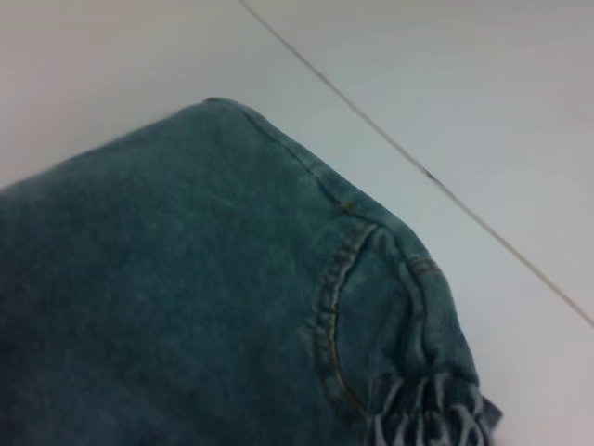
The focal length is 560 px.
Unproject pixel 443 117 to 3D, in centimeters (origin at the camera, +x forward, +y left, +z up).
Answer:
(43.1, -10.7, 8.2)

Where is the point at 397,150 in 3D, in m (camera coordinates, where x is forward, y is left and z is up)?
(0.392, -0.066, 0.052)

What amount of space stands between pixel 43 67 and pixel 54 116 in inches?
1.54

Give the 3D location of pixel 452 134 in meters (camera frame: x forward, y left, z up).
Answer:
(0.422, -0.112, 0.067)

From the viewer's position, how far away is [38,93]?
0.315 meters

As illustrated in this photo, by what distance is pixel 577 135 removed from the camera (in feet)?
1.575

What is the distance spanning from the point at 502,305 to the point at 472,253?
3.7 centimetres

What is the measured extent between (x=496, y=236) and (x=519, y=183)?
0.064 meters

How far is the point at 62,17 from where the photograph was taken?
0.357 m

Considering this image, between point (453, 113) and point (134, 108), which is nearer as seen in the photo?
point (134, 108)

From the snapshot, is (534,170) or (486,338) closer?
(486,338)

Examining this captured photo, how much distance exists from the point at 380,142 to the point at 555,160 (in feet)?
0.512

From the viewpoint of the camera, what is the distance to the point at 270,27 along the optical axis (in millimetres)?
427

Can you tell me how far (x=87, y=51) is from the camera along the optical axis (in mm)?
347

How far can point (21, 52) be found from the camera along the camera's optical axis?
32.8 cm

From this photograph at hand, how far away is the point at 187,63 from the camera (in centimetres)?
37.2

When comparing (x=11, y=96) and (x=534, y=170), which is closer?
(x=11, y=96)

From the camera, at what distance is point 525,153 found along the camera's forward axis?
1.439ft

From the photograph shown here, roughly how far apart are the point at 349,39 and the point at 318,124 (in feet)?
0.368

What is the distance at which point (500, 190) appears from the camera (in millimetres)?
400

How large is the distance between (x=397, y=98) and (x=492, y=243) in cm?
13.5
